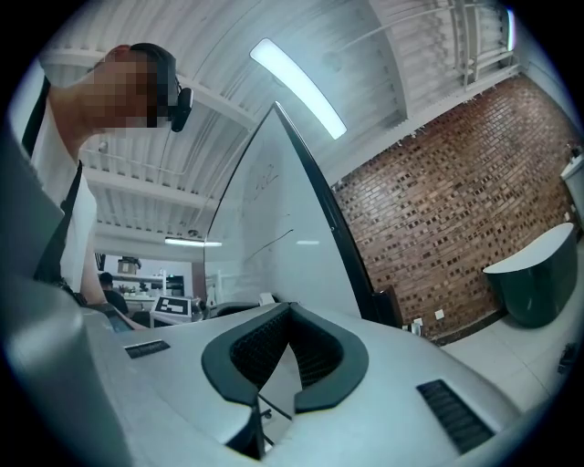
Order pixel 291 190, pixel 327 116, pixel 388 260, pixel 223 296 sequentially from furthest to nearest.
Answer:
pixel 388 260
pixel 327 116
pixel 223 296
pixel 291 190

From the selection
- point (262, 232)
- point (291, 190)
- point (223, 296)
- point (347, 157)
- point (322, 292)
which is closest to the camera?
point (322, 292)

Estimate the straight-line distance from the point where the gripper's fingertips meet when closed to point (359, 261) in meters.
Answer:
0.103

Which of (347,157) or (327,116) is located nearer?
(327,116)

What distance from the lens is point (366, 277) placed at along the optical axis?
0.147m

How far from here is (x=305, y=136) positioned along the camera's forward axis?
178.1 centimetres

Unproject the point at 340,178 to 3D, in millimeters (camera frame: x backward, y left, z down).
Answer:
(-2039, -770, -871)

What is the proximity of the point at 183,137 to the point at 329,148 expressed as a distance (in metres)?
2.139

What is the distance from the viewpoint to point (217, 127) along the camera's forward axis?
4.309ft

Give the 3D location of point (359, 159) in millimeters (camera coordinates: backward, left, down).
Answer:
(-1838, -1019, -1130)

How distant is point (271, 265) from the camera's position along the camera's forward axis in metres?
0.293

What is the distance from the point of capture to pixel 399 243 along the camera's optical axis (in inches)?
53.85

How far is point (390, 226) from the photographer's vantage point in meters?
1.468

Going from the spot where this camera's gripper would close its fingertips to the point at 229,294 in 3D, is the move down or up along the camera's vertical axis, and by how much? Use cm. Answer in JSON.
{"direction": "down", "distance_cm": 19.6}

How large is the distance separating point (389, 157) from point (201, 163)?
105.35 inches

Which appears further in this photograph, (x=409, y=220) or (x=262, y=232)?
(x=409, y=220)

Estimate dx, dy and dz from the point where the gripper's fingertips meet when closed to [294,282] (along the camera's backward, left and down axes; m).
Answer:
(-0.129, -0.010, 0.034)

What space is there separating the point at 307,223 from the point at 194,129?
2001mm

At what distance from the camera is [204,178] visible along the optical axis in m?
1.943

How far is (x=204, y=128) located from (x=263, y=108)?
2.450 feet

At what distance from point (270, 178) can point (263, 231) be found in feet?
0.435

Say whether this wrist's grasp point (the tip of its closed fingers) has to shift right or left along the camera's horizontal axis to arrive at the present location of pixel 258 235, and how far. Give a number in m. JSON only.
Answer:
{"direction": "left", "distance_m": 0.079}

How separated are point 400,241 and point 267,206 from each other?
5.519ft

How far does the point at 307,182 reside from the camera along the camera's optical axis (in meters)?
0.230

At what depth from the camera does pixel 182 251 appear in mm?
3198

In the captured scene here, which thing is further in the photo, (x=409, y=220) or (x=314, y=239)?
(x=409, y=220)

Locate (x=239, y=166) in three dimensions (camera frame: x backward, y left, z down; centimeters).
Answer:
(-54.8, 23.1, -29.2)
